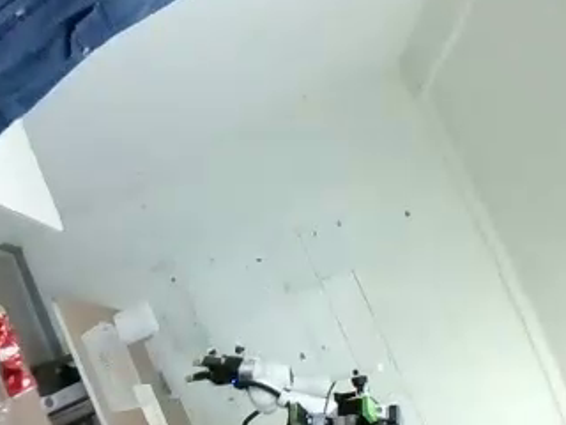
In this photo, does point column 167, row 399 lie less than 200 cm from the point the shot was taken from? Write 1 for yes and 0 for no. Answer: 0
